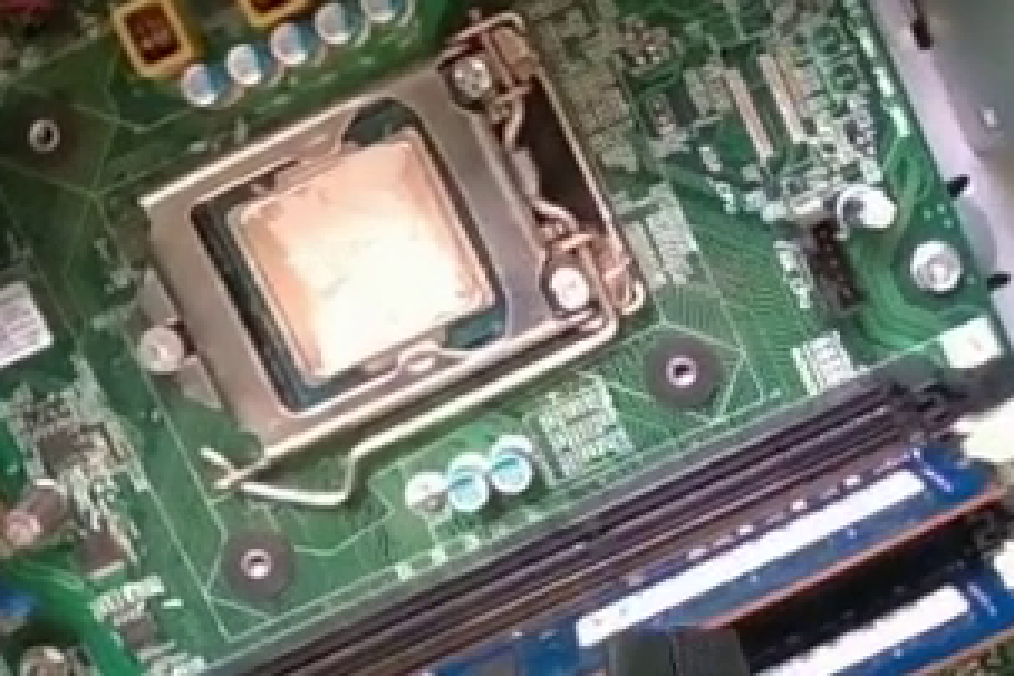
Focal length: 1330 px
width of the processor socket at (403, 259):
6.8 cm
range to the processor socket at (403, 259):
20.3 cm
